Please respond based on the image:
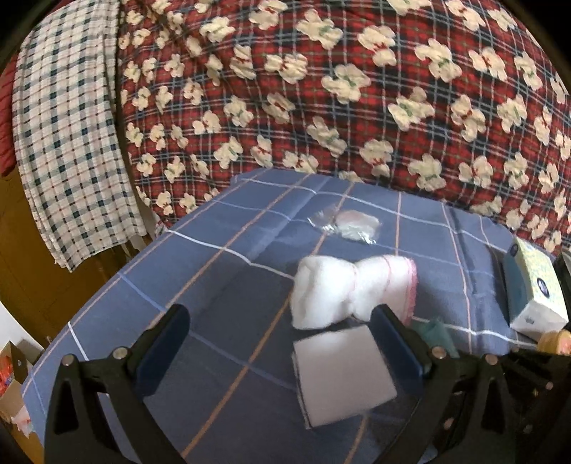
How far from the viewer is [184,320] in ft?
0.324

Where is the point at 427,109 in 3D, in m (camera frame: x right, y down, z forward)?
(0.228, -0.208, 0.230)

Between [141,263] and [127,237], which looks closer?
[141,263]

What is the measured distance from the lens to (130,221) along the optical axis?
0.632 meters

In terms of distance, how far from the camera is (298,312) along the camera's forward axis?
0.469 ft

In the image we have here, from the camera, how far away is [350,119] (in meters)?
0.304

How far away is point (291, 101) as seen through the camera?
326 millimetres

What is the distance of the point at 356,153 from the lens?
347mm

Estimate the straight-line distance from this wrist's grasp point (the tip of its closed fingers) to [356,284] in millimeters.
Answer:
55

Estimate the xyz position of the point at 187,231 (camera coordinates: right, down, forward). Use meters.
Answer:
(-0.121, -0.017, 0.269)

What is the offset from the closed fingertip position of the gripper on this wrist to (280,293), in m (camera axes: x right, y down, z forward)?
(0.001, 0.009, 0.059)

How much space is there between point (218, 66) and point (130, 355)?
1.590ft

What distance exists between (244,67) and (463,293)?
18.85 inches

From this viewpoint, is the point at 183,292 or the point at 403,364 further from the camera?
the point at 183,292

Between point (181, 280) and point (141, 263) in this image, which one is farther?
point (141, 263)

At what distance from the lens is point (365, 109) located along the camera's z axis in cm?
27.9

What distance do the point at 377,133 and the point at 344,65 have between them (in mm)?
126

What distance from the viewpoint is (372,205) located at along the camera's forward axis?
0.311 metres

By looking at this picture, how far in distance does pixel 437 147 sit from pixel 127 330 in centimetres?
47.2

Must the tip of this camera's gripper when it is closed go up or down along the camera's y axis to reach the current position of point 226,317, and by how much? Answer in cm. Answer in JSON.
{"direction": "down", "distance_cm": 2.6}

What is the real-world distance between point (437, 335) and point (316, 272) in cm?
10.7

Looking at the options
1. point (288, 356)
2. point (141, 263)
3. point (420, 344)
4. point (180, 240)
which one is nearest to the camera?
point (420, 344)

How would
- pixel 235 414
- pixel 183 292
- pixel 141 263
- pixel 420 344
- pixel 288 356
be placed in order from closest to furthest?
pixel 420 344
pixel 235 414
pixel 288 356
pixel 183 292
pixel 141 263

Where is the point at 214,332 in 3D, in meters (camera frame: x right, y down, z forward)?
(-0.051, 0.070, 0.157)

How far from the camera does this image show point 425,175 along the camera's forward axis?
30.5 centimetres

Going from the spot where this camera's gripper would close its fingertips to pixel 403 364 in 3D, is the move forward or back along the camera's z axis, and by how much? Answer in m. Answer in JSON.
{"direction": "back", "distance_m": 0.062}

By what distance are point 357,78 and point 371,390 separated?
14.95 inches
